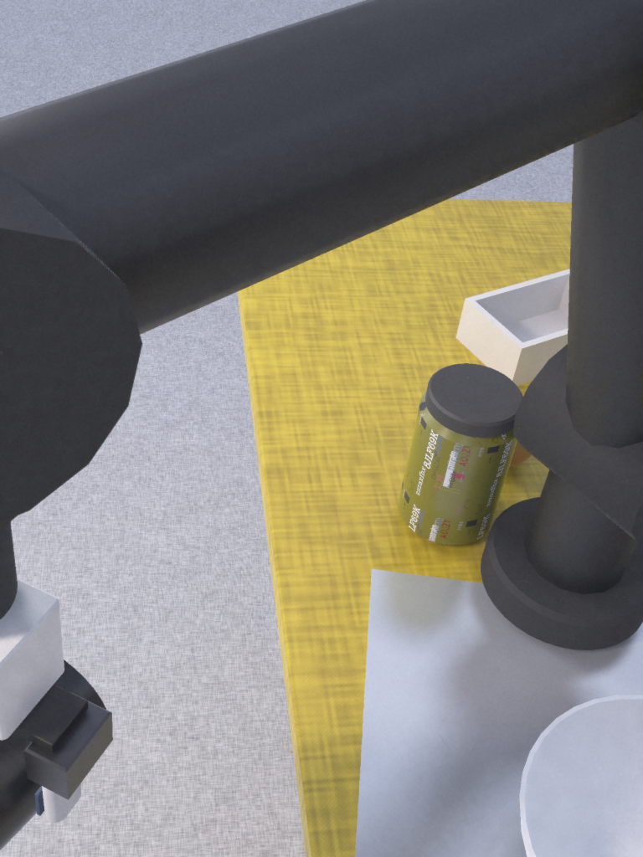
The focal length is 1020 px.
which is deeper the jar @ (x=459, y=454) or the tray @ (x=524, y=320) the tray
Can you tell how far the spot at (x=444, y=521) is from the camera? 80.0 cm
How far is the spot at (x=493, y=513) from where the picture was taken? 82.0 cm
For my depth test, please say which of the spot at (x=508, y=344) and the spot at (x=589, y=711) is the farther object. the spot at (x=508, y=344)
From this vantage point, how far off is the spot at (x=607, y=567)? 73.2 cm
